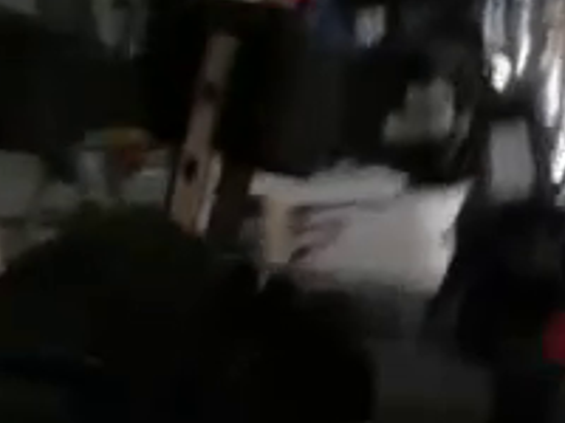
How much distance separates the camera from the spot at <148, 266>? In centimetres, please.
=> Approximately 23.7 centimetres.
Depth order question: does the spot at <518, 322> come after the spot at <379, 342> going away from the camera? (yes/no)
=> Yes.
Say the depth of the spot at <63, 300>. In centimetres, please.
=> Approximately 22.7 centimetres.
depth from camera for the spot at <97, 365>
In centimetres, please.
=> Approximately 22.3 centimetres.
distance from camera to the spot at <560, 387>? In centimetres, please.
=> Approximately 25.4 centimetres.
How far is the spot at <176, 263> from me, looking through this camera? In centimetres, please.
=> Approximately 23.8 centimetres.
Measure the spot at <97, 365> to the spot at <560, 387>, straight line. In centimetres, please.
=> Approximately 12.8 centimetres.
